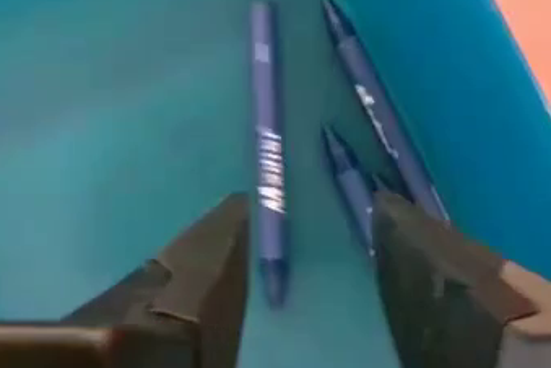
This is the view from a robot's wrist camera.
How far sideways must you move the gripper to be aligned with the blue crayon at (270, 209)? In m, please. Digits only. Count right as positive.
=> -0.011
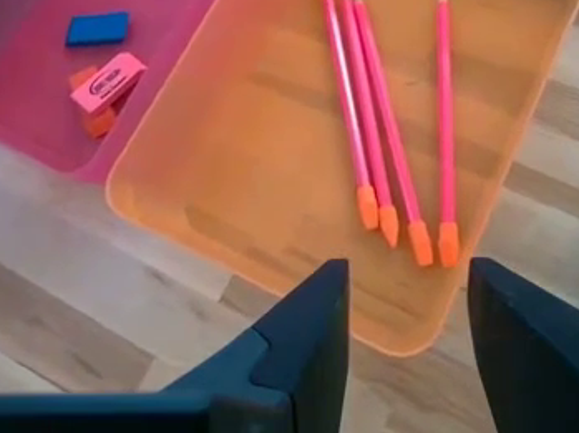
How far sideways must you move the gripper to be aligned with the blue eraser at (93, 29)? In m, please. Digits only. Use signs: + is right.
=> -0.205
